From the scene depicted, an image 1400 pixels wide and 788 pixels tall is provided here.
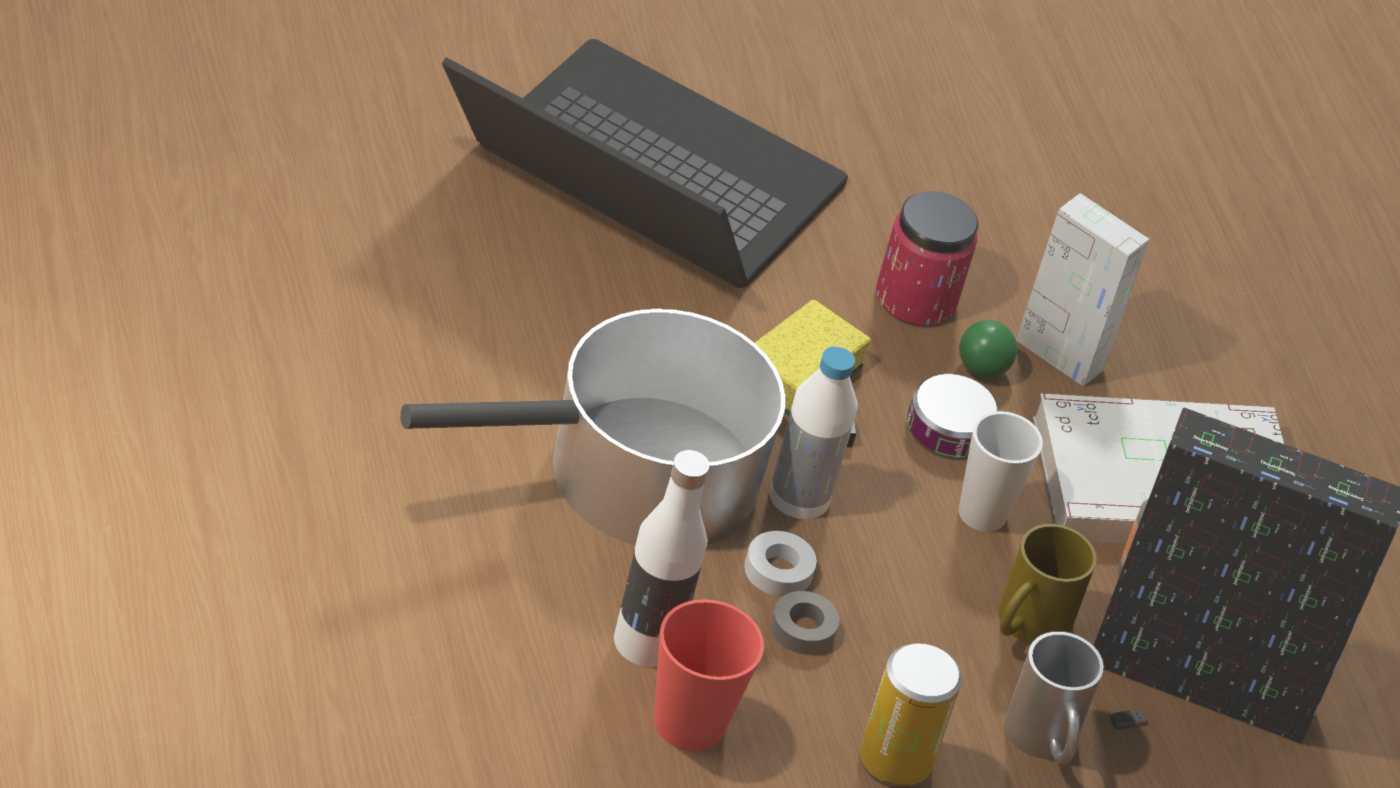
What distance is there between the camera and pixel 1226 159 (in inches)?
157.19

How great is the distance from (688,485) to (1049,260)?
60.1 cm

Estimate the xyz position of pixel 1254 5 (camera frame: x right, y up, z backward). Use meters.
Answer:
(0.615, 0.431, -4.192)

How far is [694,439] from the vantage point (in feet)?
11.658

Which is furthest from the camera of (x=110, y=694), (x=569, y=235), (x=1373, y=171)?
(x=1373, y=171)

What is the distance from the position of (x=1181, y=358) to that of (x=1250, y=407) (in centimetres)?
11.0

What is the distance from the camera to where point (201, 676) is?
3.251 metres

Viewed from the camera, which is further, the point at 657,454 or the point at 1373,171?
the point at 1373,171

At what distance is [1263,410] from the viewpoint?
12.066ft

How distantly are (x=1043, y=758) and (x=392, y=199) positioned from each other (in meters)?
0.877

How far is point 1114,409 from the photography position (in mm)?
3642

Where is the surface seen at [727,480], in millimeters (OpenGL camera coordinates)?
(25, -78, -3404)

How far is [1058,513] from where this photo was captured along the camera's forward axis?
3.564 metres

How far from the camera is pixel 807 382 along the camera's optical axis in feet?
11.253

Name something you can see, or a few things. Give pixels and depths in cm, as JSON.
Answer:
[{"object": "cup", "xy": [997, 468], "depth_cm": 347.0}]

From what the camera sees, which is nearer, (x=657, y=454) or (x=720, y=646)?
(x=720, y=646)

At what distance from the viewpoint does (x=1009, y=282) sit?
12.448 feet

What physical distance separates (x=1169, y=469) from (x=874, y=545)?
350mm
